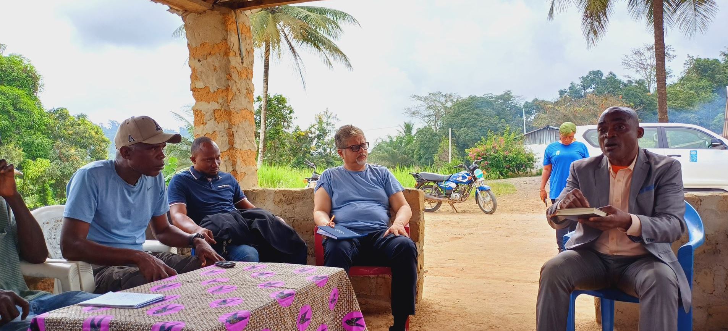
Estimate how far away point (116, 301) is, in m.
1.474
